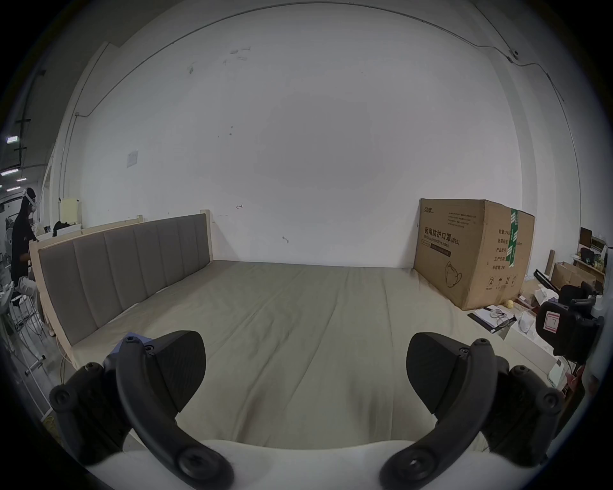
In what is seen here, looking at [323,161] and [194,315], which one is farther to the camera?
[323,161]

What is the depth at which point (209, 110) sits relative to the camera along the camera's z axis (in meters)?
1.025

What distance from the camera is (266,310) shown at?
25.85 inches

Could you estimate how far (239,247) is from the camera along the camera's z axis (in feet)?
4.116

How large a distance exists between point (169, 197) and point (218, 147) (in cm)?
60.2

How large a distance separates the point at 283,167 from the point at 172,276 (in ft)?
3.110

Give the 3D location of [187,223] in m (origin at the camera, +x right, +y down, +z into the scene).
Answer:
(-0.741, -0.140, 0.963)

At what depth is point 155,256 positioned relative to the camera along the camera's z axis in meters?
0.699

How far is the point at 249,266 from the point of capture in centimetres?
114.8

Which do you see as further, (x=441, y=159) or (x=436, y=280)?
(x=441, y=159)

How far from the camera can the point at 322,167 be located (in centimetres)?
108.8

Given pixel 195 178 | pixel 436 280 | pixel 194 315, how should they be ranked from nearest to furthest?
pixel 194 315 < pixel 436 280 < pixel 195 178

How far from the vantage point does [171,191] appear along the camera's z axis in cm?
119.0

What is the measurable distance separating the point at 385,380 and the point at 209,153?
61.87 inches

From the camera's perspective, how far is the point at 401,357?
1.335 feet

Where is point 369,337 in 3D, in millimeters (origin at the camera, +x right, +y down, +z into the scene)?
(200, 290, 508)

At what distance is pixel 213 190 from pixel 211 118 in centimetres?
59.1

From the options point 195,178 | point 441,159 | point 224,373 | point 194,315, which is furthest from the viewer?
point 195,178

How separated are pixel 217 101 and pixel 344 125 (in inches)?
39.26

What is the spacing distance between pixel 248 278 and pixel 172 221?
0.552m

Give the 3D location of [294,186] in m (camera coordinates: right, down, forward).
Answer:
(-0.082, -0.384, 1.131)

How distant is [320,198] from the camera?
113.5 cm
